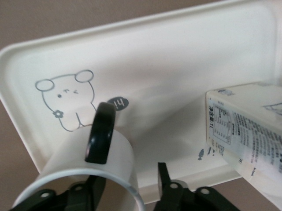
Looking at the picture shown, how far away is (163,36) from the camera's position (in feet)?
0.575

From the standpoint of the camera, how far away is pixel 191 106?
0.672 feet

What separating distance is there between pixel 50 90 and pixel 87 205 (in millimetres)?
129

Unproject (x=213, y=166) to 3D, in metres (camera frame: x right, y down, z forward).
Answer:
(0.099, 0.084, 0.239)

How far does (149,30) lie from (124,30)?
2.5 centimetres

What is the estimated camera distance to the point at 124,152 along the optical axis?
16.6 cm

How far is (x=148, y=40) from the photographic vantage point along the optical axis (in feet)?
0.573

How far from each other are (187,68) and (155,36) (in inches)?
1.95

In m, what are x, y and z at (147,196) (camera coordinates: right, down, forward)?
(0.007, 0.123, 0.232)

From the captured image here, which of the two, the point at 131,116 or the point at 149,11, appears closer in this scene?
the point at 149,11

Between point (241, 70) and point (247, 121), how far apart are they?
0.082 m

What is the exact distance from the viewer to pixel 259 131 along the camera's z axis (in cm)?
13.6

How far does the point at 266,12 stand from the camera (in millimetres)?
181

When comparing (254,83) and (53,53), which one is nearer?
(53,53)

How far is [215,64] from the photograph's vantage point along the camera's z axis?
19.2 cm

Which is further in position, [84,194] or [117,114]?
[117,114]

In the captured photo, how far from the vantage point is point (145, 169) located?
0.224 metres
